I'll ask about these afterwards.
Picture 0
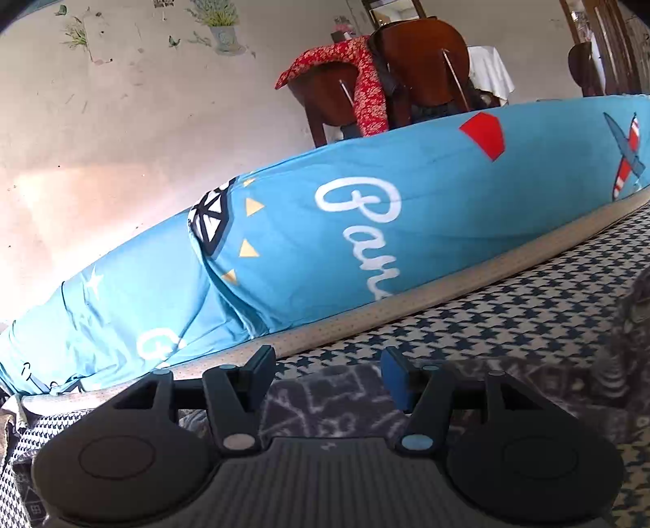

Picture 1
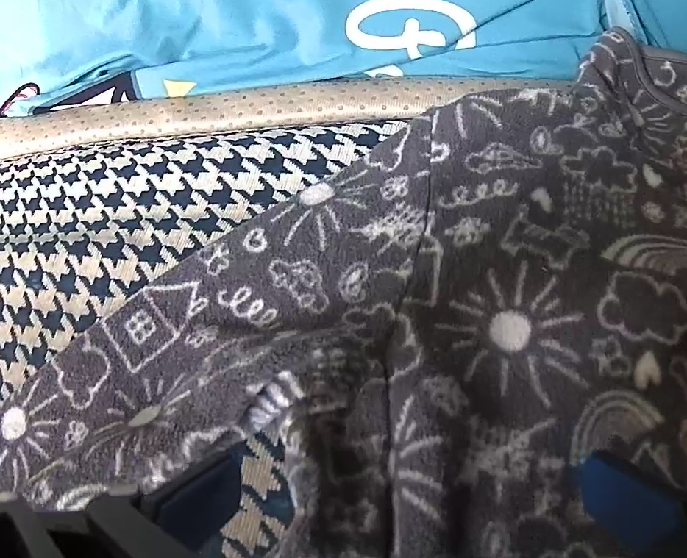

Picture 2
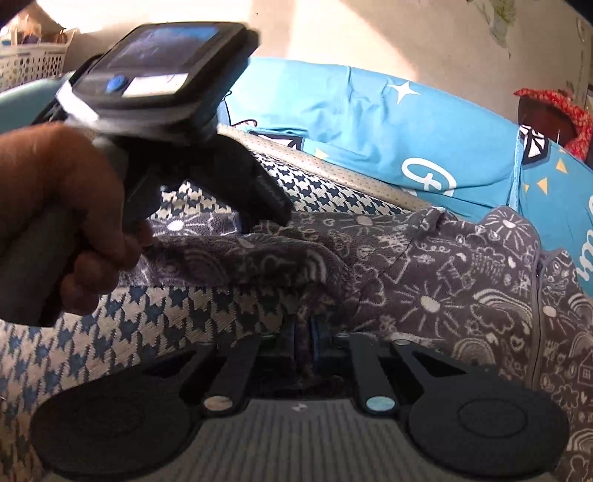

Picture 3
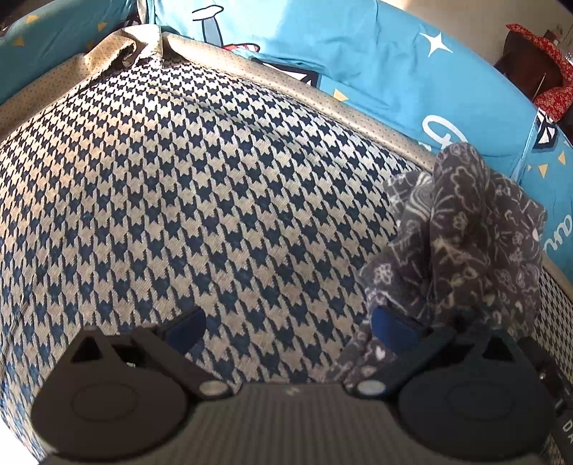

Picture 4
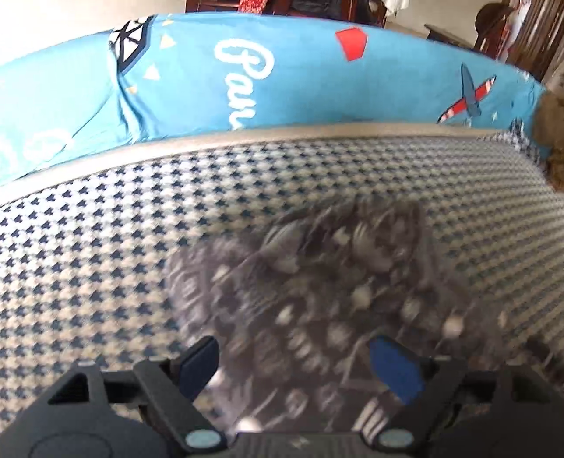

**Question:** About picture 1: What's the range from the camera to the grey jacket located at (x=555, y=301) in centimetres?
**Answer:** The depth of the grey jacket located at (x=555, y=301) is 19.6 centimetres.

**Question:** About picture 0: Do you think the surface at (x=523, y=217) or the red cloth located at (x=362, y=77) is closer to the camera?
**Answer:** Measured from the camera, the closer of the surface at (x=523, y=217) and the red cloth located at (x=362, y=77) is the surface at (x=523, y=217).

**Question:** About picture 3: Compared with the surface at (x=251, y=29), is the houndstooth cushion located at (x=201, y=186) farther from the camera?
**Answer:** Nope.

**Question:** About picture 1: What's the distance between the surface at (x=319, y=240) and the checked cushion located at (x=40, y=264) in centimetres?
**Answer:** The distance from the surface at (x=319, y=240) to the checked cushion located at (x=40, y=264) is 17.1 centimetres.

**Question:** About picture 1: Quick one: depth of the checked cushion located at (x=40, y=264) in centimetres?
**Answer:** The distance from the camera to the checked cushion located at (x=40, y=264) is 28.2 centimetres.

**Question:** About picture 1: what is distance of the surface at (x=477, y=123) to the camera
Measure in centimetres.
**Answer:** Relative to the camera, the surface at (x=477, y=123) sits at a depth of 24.3 centimetres.

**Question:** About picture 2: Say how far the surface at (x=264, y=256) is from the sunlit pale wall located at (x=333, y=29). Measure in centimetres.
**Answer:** distance from the surface at (x=264, y=256) to the sunlit pale wall located at (x=333, y=29) is roughly 88.5 centimetres

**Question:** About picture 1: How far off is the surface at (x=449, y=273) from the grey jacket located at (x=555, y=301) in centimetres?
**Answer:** Taking depth into account, the grey jacket located at (x=555, y=301) and the surface at (x=449, y=273) are 4.3 centimetres apart.

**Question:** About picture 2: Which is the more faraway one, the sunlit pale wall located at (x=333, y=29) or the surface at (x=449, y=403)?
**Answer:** Comparing the sunlit pale wall located at (x=333, y=29) with the surface at (x=449, y=403), the object at greater depth is the sunlit pale wall located at (x=333, y=29).

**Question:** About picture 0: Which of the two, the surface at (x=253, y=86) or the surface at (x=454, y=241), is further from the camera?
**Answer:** Of the surface at (x=253, y=86) and the surface at (x=454, y=241), the one sitting further away is the surface at (x=253, y=86).

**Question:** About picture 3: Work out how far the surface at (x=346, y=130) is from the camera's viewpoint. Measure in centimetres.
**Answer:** From where the picture was taken, the surface at (x=346, y=130) is about 30.2 centimetres away.

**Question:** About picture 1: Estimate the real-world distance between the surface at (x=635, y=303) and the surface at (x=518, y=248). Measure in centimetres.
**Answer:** distance from the surface at (x=635, y=303) to the surface at (x=518, y=248) is roughly 5.2 centimetres

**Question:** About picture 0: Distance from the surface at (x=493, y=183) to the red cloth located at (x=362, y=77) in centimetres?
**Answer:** The distance from the red cloth located at (x=362, y=77) to the surface at (x=493, y=183) is 85.9 centimetres.

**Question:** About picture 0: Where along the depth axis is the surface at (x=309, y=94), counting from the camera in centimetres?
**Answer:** Looking through the camera, the surface at (x=309, y=94) is about 114.0 centimetres away.

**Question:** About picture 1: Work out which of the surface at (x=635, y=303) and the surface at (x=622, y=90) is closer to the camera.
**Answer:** Between the surface at (x=635, y=303) and the surface at (x=622, y=90), the lens is nearest to the surface at (x=635, y=303).

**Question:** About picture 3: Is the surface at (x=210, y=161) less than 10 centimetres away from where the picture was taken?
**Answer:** Nope.

